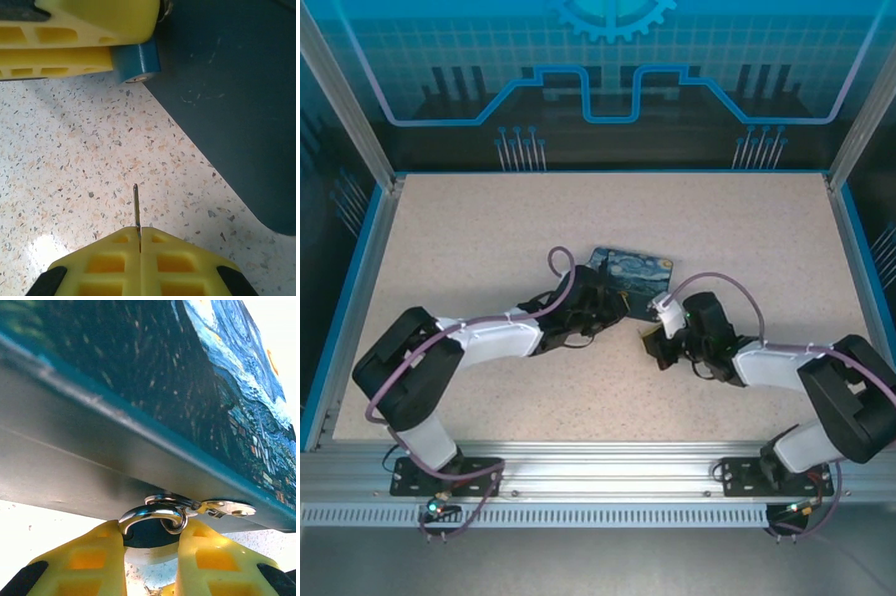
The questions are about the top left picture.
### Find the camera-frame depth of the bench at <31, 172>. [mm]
Roughly 164 millimeters from the viewpoint.

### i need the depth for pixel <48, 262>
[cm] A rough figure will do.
Pixel <48, 262> sits about 14 centimeters away.

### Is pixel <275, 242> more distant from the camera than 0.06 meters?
Yes

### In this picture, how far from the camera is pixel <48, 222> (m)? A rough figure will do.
0.15 meters from the camera.

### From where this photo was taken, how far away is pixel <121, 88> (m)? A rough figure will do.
Estimated at 0.17 meters.

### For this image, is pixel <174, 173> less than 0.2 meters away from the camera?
Yes

